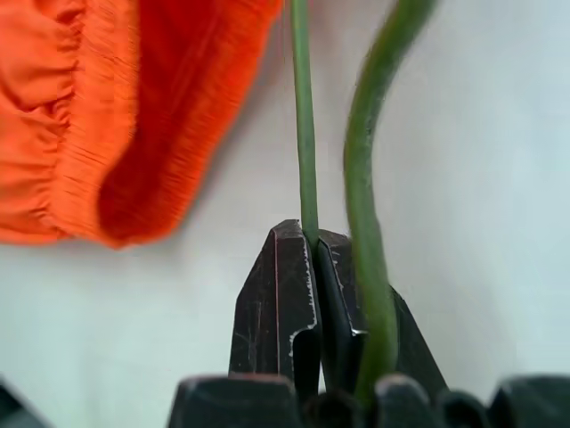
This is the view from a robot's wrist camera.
Q1. In the actual world, the spot at (x=419, y=338) is how far from the spot at (x=286, y=290)? Answer in a sentence.
A1. It's about 2.4cm.

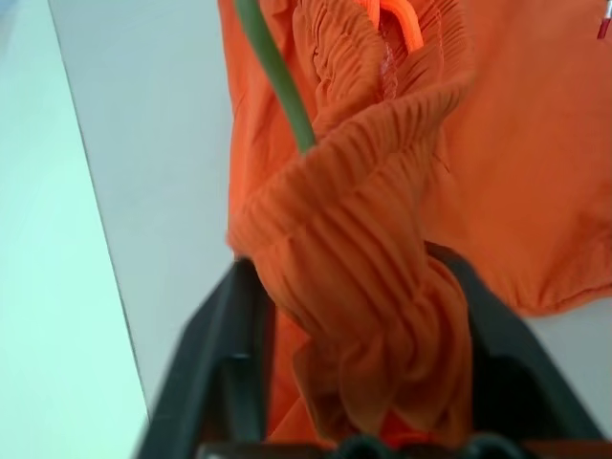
Q2. In the actual world, the gathered elastic waistband at (x=363, y=277) is how far from the spot at (x=332, y=254)? Answer in a sentence.
A2. It's about 0.6cm.

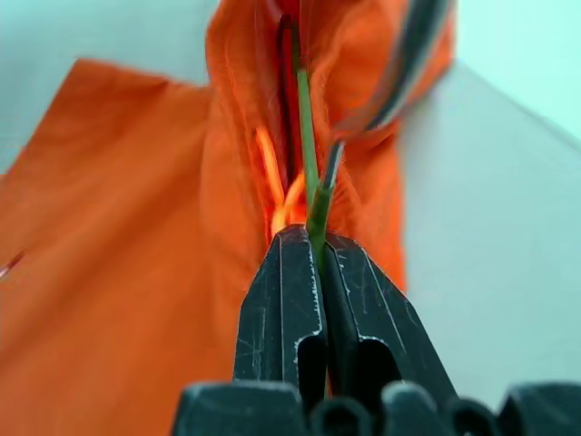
Q3. In the actual world, the spot at (x=408, y=306) is how far from the spot at (x=211, y=48)? Answer in a sentence.
A3. It's about 12.1cm.

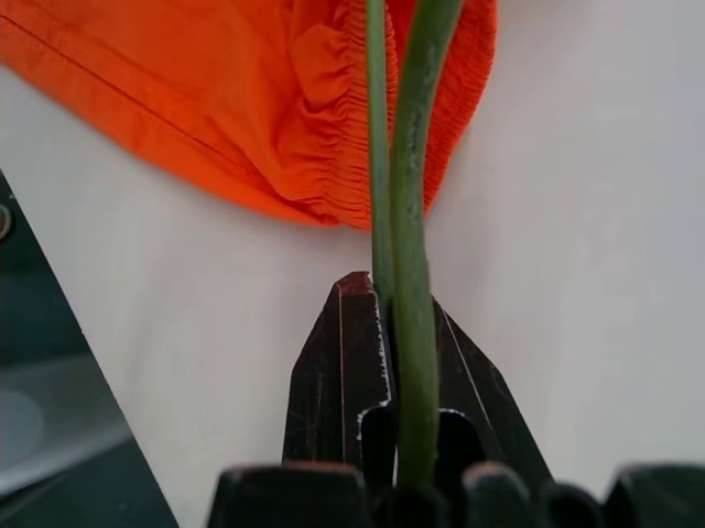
Q4. In the actual world, the spot at (x=127, y=326) is how far from the spot at (x=423, y=78)? Answer in a sentence.
A4. It's about 18.1cm.

